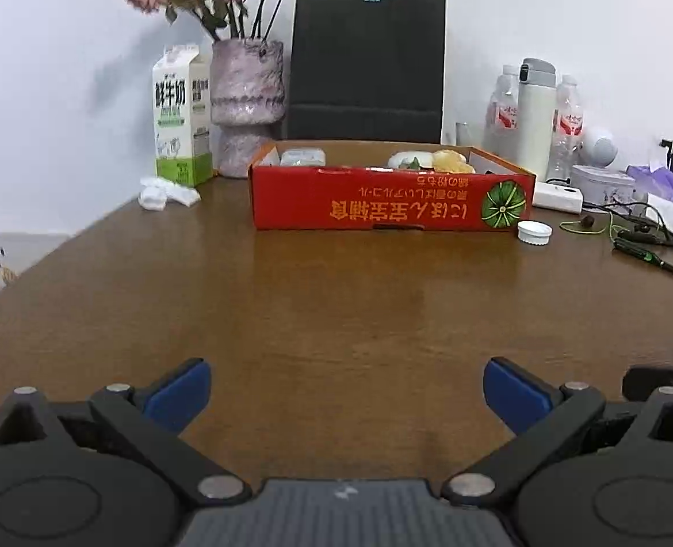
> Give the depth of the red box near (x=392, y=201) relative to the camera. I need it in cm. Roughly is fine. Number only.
46
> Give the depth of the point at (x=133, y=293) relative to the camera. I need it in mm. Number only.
326
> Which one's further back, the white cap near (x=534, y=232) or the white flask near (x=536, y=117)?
white flask
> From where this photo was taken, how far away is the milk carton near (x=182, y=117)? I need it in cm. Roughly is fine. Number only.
60
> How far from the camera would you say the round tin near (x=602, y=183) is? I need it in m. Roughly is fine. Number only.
0.57
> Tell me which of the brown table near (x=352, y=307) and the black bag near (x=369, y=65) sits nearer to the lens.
brown table
